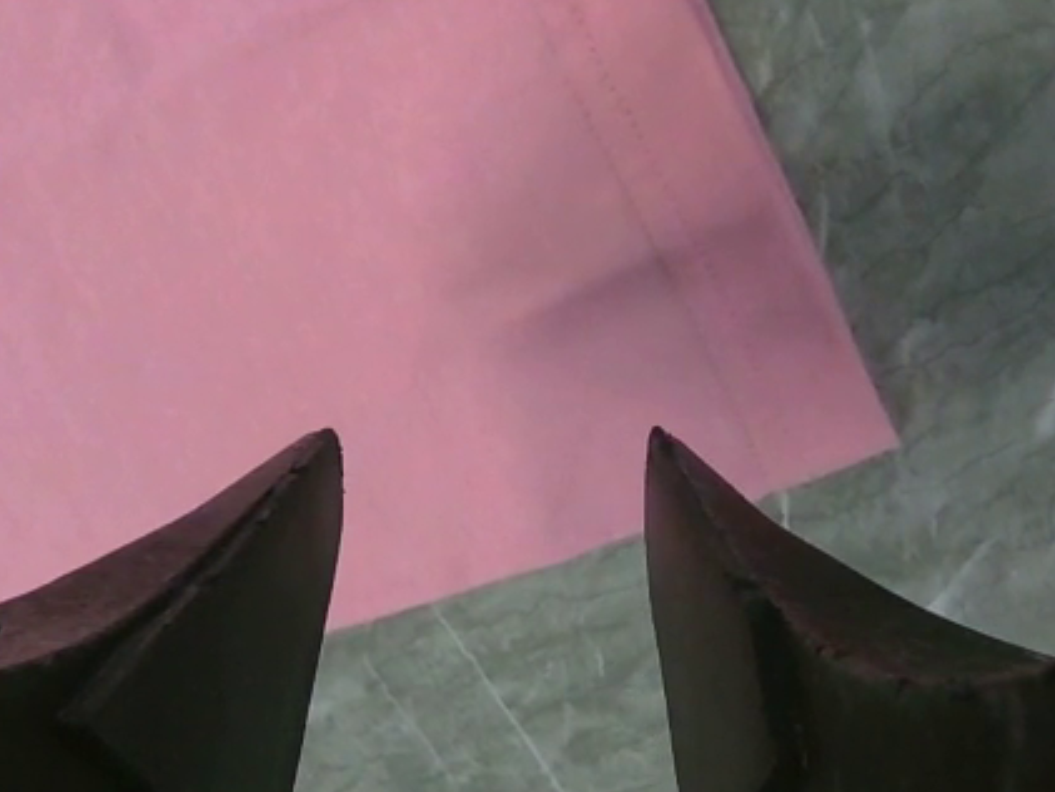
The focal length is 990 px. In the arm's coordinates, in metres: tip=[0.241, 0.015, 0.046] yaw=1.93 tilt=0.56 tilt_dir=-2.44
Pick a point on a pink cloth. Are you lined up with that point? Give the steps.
Pink cloth: pixel (184, 106)
Where the gripper would land: (540, 368)
Gap right in the image ≈ -0.066 m
Gap up in the image ≈ 0.047 m
Image right, in the arm's axes = (cos(yaw), sin(yaw)) = (cos(1.93), sin(1.93)) = (-0.352, 0.936)
Image up, in the arm's axes = (-sin(yaw), cos(yaw)) = (-0.936, -0.352)
Move = gap right × image right + gap up × image up = -0.066 × (-0.352, 0.936) + 0.047 × (-0.936, -0.352) = (-0.021, -0.078) m
New position = tip + move = (0.241, 0.015) + (-0.021, -0.078) = (0.220, -0.063) m
Length of the move = √((-0.021)² + (-0.078)²) = 0.081 m
Lined up (within 0.02 m)? 0.081 ≥ 0.02, so no
